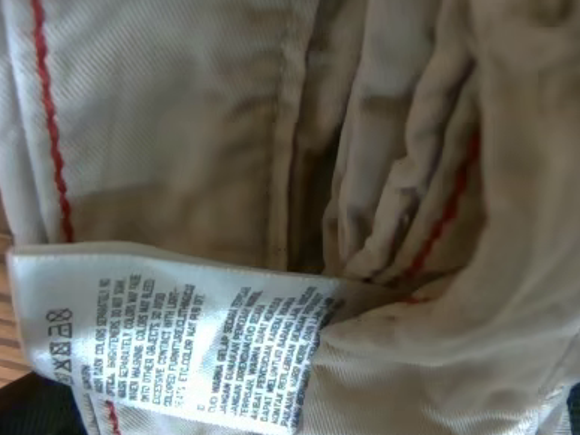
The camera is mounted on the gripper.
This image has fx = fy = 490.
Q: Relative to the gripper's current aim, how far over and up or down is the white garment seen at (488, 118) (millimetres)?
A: You'd go 20 mm right and 53 mm up.
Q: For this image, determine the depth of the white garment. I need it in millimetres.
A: 67 mm, roughly.
